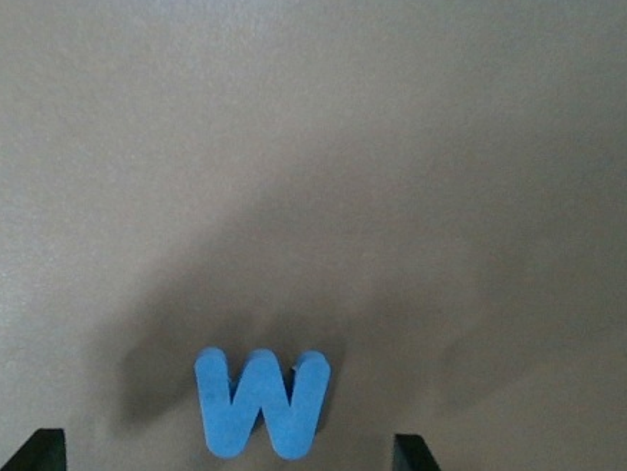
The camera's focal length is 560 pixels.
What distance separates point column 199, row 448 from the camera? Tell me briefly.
163 millimetres from the camera.
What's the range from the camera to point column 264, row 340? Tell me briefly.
161 millimetres or so.
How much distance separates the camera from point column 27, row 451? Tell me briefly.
Roughly 132 millimetres from the viewpoint.
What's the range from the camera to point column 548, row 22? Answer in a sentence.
The camera is 159 millimetres from point column 548, row 22.
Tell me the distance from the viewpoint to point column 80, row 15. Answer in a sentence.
It's roughly 143 millimetres from the lens.
